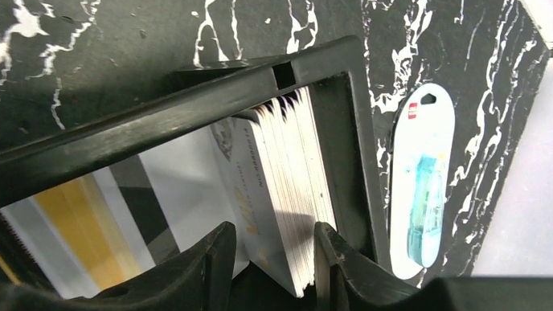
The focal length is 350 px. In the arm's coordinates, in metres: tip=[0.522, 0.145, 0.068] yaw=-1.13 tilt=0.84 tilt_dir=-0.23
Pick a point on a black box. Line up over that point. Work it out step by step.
Black box: at (150, 112)
Spot straight below the gripper: (272, 228)
Offset right in the picture ≈ -0.053 m
Offset up in the picture ≈ 0.052 m
Picture right, in the arm's axes = (cos(yaw), sin(yaw)) = (cos(-1.13), sin(-1.13)) = (0.427, -0.904)
Picture up, in the arm's axes = (-sin(yaw), cos(yaw)) = (0.904, 0.427)
Move = offset right × picture right + offset up × picture up = -0.053 × (0.427, -0.904) + 0.052 × (0.904, 0.427) = (0.024, 0.070) m
New position = tip + move = (0.522, 0.145) + (0.024, 0.070) = (0.546, 0.215) m
Length of the move = √(0.024² + 0.070²) = 0.074 m
Lined up already (within 0.02 m)? 0.074 ≥ 0.02, so no
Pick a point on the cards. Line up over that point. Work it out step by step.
Cards: at (290, 176)
Spot straight below the gripper: (272, 228)
Offset right in the picture ≈ 0.001 m
Offset up in the picture ≈ 0.025 m
Picture right, in the arm's axes = (cos(yaw), sin(yaw)) = (cos(-1.13), sin(-1.13)) = (0.427, -0.904)
Picture up, in the arm's axes = (-sin(yaw), cos(yaw)) = (0.904, 0.427)
Move = offset right × picture right + offset up × picture up = 0.001 × (0.427, -0.904) + 0.025 × (0.904, 0.427) = (0.023, 0.010) m
New position = tip + move = (0.522, 0.145) + (0.023, 0.010) = (0.545, 0.155) m
Length of the move = √(0.023² + 0.010²) = 0.025 m
Lined up already (within 0.02 m)? 0.025 ≥ 0.02, so no
